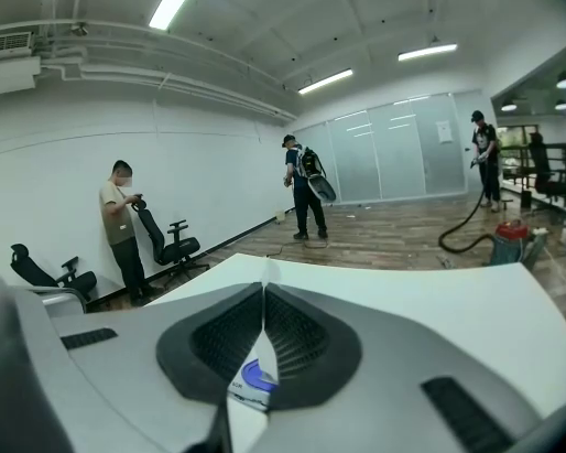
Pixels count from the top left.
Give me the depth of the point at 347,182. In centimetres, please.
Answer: 408.2 cm.
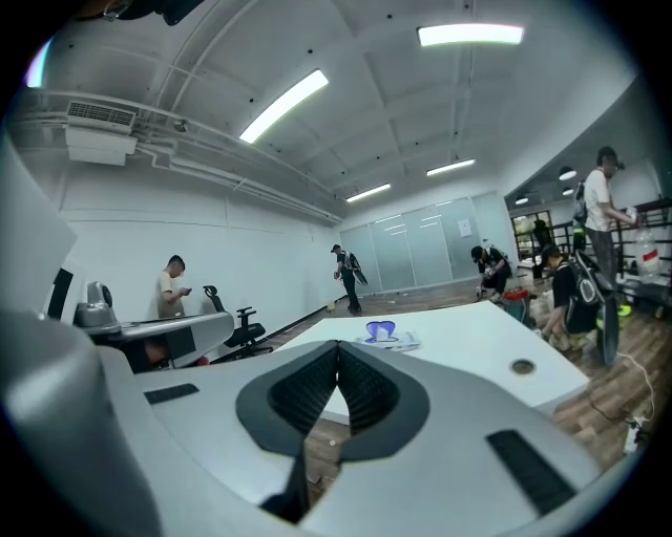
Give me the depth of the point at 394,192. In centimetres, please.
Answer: 447.8 cm.
